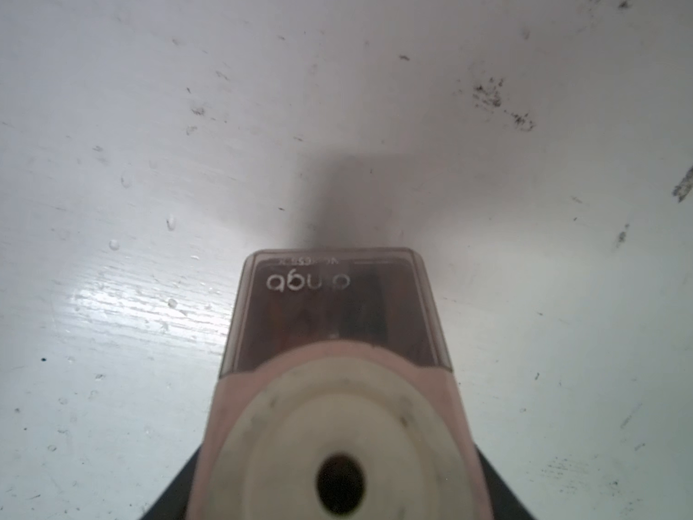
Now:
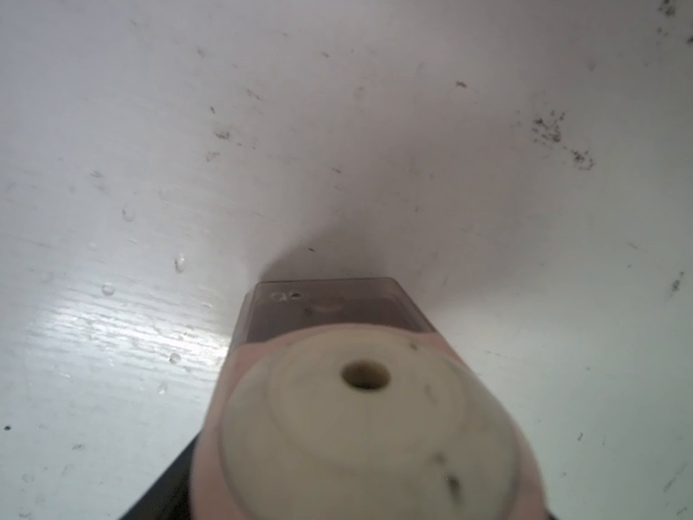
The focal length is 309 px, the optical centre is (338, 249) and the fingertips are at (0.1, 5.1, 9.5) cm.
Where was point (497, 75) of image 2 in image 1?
[437, 48]
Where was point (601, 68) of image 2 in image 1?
[536, 35]
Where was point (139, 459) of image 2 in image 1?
[149, 387]
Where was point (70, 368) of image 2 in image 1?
[88, 311]
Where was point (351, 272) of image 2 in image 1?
[318, 228]
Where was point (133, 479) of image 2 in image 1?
[145, 405]
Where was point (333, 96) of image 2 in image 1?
[291, 74]
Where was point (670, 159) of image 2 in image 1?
[609, 119]
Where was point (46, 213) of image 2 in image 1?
[61, 182]
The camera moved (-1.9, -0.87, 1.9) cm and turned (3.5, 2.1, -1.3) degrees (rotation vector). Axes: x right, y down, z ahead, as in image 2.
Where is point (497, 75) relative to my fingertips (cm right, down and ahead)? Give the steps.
Same point in image 1: (437, 48)
Lens distortion: small
With the camera's turn undone = (437, 48) rotated by (-3.5, -2.1, 1.3) degrees = (425, 78)
Parallax in x = 425 − 497 = -72 px
Pixels from centre = 425 − 338 = 87 px
Depth = (focal length × move right − pixels from centre × move ahead) ÷ parallax = (309 × (-1.9) − 87 × 1.9) ÷ (-72) = (-587.1 − 165.3) ÷ (-72) = -752.4 ÷ (-72) = 10.4 cm
Right of the camera ≈ 5.4 cm
Down from the camera ≈ -5.5 cm
From the fingertips = (right, down, depth) − fingertips = (5.4, -5.5, 10.4) − (0.1, 5.1, 9.5) = (5.3, -10.6, 0.9) cm
Between the fingers? no
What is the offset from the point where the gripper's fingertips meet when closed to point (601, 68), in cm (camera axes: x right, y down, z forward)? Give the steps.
Same point in image 1: (536, 35)
Lens distortion: small
With the camera's turn undone = (536, 35) rotated by (-3.5, -2.1, 1.3) degrees = (518, 70)
Parallax in x = 518 − 601 = -83 px
Pixels from centre = 518 − 338 = 180 px
Depth = (focal length × move right − pixels from centre × move ahead) ÷ parallax = (309 × (-1.9) − 180 × 1.9) ÷ (-83) = (-587.1 − 342) ÷ (-83) = -929.1 ÷ (-83) = 11.2 cm
Right of the camera ≈ 9.6 cm
Down from the camera ≈ -6.2 cm
From the fingertips = (right, down, depth) − fingertips = (9.6, -6.2, 11.2) − (0.1, 5.1, 9.5) = (9.5, -11.3, 1.7) cm
Between the fingers? no
